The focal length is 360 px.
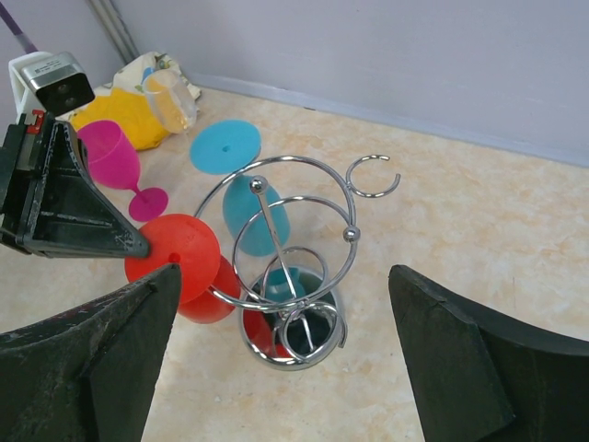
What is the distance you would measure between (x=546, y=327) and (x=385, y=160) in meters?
0.343

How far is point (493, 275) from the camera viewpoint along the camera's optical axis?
504 millimetres

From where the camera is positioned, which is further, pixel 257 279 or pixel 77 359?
pixel 257 279

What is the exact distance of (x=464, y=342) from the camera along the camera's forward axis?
0.088 meters

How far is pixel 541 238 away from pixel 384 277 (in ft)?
0.783

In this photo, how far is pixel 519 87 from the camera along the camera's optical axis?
1.780 ft

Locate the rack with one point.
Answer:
[283, 276]

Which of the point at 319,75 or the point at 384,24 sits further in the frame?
the point at 319,75

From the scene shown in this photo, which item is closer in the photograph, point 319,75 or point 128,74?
point 319,75

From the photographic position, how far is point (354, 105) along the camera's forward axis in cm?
70.6

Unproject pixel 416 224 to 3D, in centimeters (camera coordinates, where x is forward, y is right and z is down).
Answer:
(56.1, 19.0, 0.0)

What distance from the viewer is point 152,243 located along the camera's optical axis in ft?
0.971

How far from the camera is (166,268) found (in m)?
0.139

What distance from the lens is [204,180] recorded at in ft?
2.174

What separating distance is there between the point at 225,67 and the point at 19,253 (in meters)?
0.538

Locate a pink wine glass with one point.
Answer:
(118, 157)

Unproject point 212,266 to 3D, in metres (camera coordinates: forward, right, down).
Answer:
(0.291, -0.066, 0.034)

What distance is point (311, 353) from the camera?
467 mm

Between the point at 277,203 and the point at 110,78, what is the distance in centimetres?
67.5
